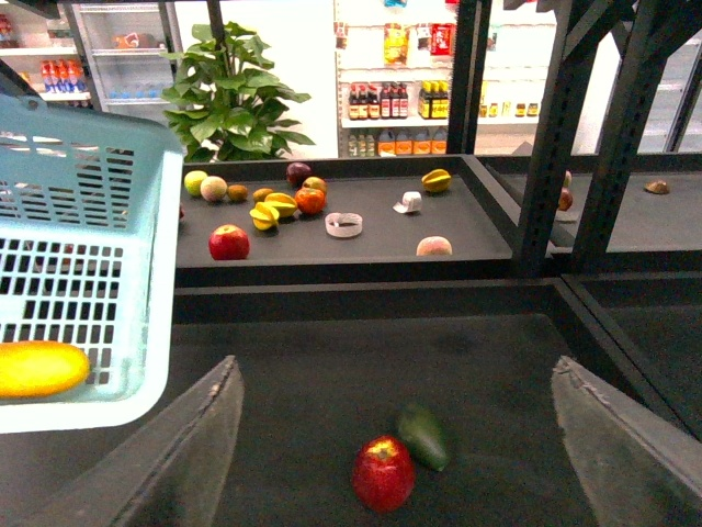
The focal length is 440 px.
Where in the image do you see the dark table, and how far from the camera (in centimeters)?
[308, 356], 76.0 centimeters

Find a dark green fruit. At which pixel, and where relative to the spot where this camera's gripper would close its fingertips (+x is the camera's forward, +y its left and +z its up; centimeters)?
(422, 436), offset (46.2, -8.4, -19.4)

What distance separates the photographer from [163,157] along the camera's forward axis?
0.41m

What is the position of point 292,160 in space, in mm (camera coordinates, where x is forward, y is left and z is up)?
(1498, 202, 370)

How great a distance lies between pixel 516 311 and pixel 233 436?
82.6 cm

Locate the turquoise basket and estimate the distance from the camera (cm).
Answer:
(137, 276), 54.8 cm

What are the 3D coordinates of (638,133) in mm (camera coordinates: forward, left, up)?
(727, -483, 228)

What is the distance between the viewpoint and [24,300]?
49.2 cm

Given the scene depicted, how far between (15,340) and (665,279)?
1.03 meters

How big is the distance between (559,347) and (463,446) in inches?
11.56

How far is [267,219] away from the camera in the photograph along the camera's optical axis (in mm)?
1171

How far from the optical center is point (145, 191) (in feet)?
1.57

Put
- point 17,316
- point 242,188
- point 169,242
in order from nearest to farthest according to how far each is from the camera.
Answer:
1. point 169,242
2. point 17,316
3. point 242,188

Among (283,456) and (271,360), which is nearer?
(283,456)

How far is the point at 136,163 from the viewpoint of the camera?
44.8 cm

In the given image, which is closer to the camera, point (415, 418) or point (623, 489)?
point (623, 489)

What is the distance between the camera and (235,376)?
99mm

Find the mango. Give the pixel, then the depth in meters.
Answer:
[38, 368], 0.416 meters

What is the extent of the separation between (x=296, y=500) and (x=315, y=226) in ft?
2.54

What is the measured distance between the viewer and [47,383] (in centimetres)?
41.8

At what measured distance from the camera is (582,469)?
85mm

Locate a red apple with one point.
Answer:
(383, 473)
